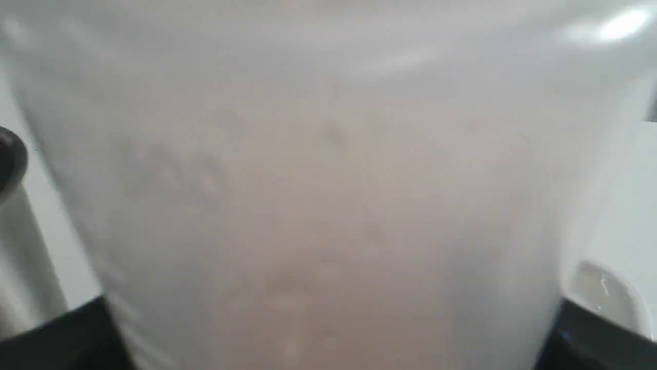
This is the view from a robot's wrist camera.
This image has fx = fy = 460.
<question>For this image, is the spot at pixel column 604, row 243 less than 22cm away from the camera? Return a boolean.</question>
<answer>False</answer>
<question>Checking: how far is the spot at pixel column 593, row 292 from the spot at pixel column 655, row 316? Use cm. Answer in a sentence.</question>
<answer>Between the spot at pixel column 593, row 292 and the spot at pixel column 655, row 316, the distance is 3.0cm.</answer>
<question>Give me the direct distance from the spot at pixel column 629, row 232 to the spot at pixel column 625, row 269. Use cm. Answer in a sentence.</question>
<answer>As the crow flies, the spot at pixel column 629, row 232 to the spot at pixel column 625, row 269 is 3.6cm.</answer>
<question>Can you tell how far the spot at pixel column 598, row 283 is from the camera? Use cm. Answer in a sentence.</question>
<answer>The camera depth at the spot at pixel column 598, row 283 is 25.3cm.</answer>
